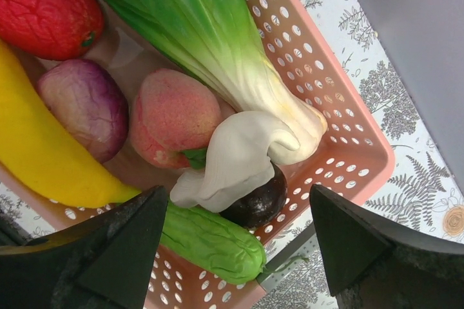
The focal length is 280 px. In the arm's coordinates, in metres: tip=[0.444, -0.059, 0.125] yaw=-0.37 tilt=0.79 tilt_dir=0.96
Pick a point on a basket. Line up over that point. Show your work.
Basket: at (349, 165)
Where the gripper would land: (228, 181)
Error right in the image: about 0.107 m
Error up in the image: about 0.002 m
Image right, in the arm's axes = (cos(yaw), sin(yaw)) = (cos(-0.37), sin(-0.37)) = (0.932, -0.362)
Image up, in the arm's axes = (-sin(yaw), cos(yaw)) = (0.362, 0.932)
Move = error right * image right + error up * image up = 0.107 * (0.932, -0.362) + 0.002 * (0.362, 0.932) = (0.100, -0.037) m
New position = tip + move = (0.444, -0.059) + (0.100, -0.037) = (0.544, -0.096) m
Length of the move = sqrt(0.100^2 + (-0.037)^2) = 0.107 m
Lined up before moving (within 0.02 m)? 0.107 >= 0.02, so no
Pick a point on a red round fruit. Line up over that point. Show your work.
Red round fruit: at (53, 28)
Where the gripper would land: (228, 181)
Error right in the image: about -0.104 m
Error up in the image: about 0.097 m
Image right, in the arm's axes = (cos(yaw), sin(yaw)) = (cos(-0.37), sin(-0.37)) = (0.932, -0.362)
Image up, in the arm's axes = (-sin(yaw), cos(yaw)) = (0.362, 0.932)
Move = error right * image right + error up * image up = -0.104 * (0.932, -0.362) + 0.097 * (0.362, 0.932) = (-0.062, 0.128) m
New position = tip + move = (0.444, -0.059) + (-0.062, 0.128) = (0.382, 0.069) m
Length of the move = sqrt((-0.062)^2 + 0.128^2) = 0.142 m
Lined up before moving (within 0.02 m)? 0.142 >= 0.02, so no
